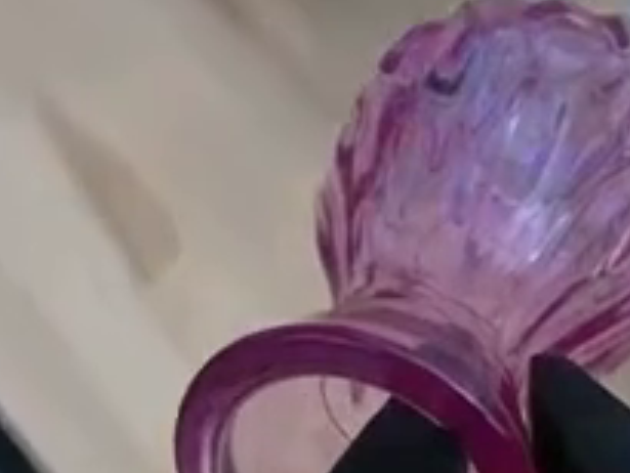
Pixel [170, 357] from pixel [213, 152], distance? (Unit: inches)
3.8 inches
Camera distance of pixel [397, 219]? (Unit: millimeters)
127 millimeters
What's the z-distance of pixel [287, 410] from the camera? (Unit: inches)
4.3 inches
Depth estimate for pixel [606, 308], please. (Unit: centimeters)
13.0 centimeters
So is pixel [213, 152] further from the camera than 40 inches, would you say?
Nope
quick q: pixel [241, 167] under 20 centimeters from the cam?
Nope
